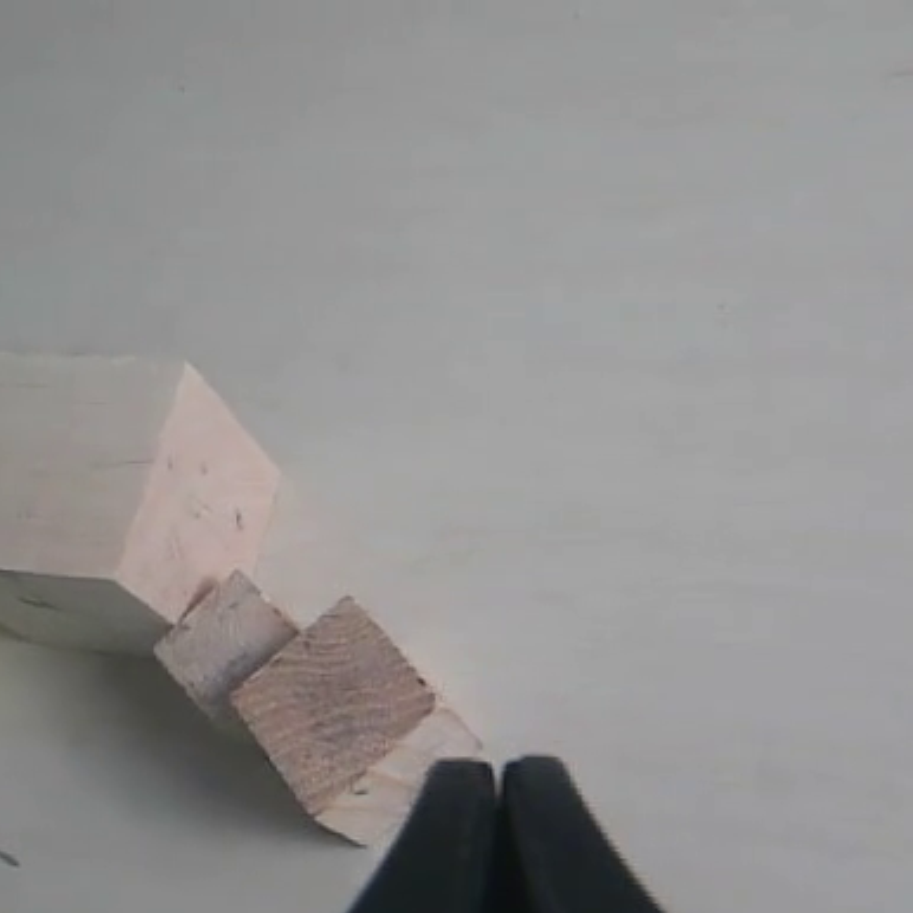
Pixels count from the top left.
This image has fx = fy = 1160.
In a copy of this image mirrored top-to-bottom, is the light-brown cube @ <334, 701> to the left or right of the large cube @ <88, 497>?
Right

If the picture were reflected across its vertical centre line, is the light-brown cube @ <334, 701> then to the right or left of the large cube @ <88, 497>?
Left

